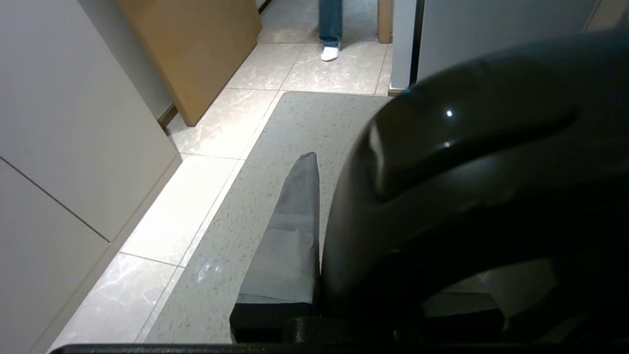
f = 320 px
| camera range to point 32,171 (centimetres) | 98.4 |
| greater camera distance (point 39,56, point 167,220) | point 167,220 |
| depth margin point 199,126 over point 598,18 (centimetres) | 88.6 |
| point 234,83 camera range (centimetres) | 227.8 |
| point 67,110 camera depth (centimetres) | 103.4 |
